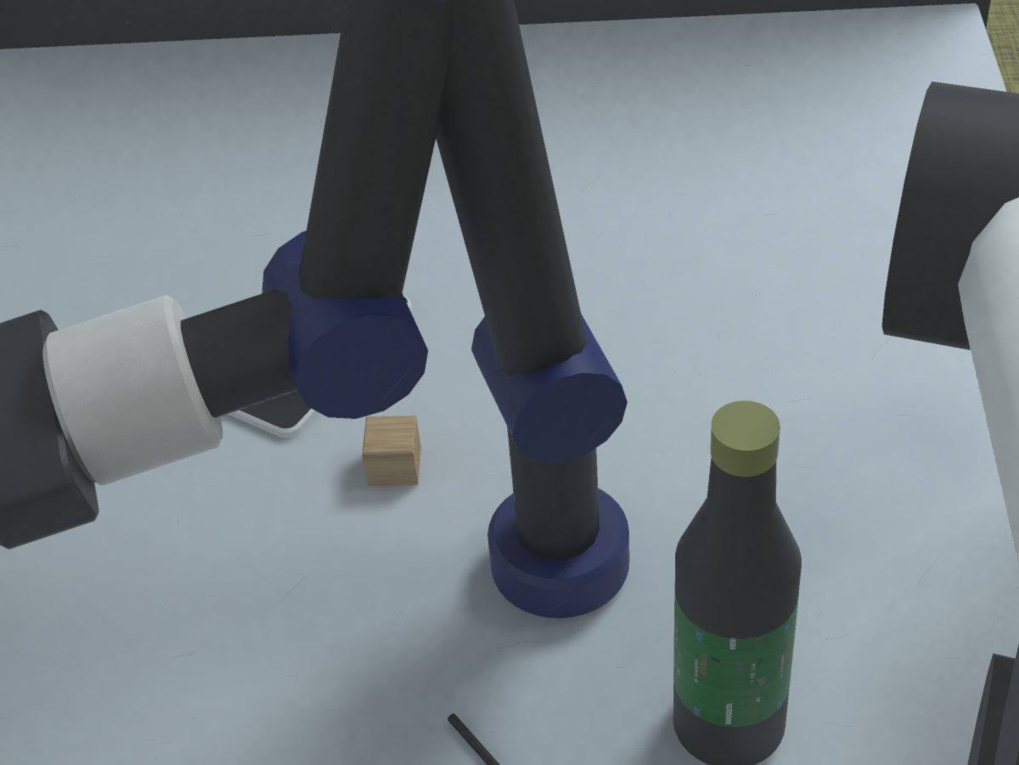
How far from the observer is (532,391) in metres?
0.816

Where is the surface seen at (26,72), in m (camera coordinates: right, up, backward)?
(-0.398, 0.255, -1.367)

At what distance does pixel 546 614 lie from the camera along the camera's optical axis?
36.92 inches

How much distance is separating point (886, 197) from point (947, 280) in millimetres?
545

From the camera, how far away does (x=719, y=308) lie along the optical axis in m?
1.116

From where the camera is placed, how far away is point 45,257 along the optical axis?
1198 millimetres

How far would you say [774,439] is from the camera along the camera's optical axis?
0.719 meters

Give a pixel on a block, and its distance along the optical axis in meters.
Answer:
(391,450), 1.001 meters

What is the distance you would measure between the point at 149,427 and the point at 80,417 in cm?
3.0

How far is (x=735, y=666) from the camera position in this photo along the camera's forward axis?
0.804 meters

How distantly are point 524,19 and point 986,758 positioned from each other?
886 mm

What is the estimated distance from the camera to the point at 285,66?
1.349 meters

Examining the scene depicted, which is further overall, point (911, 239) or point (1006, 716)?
point (911, 239)

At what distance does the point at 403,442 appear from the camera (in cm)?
100.5

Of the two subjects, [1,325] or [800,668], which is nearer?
[1,325]

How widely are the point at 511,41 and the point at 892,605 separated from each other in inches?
16.64

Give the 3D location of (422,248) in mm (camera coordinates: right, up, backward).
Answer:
(-62, 95, -1179)

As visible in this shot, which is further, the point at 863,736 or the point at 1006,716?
the point at 863,736
